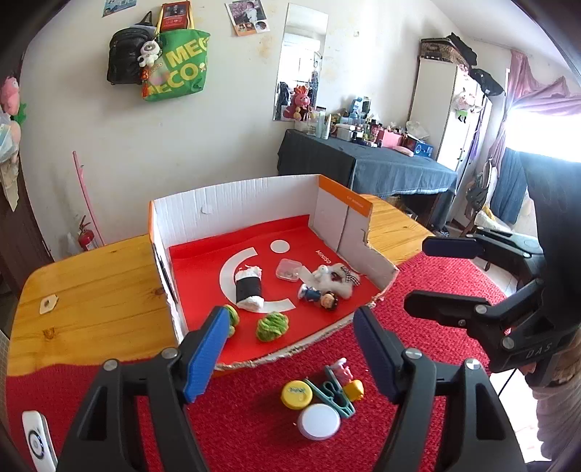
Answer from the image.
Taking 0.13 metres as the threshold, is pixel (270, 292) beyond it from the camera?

Yes.

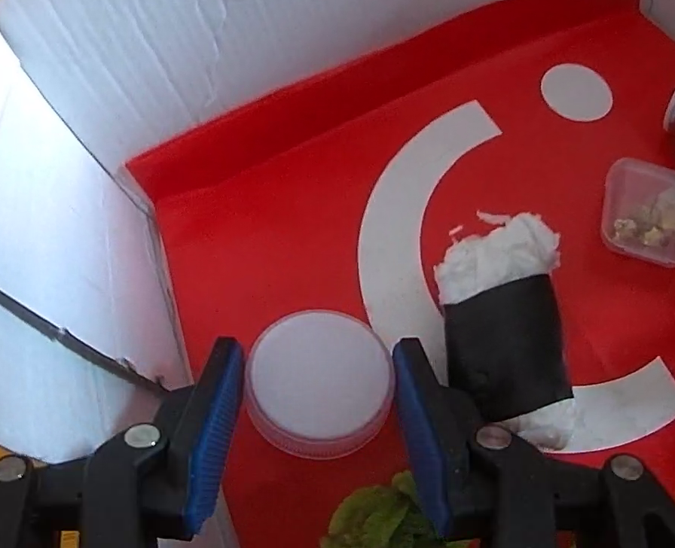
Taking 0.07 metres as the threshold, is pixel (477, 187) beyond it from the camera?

Yes.

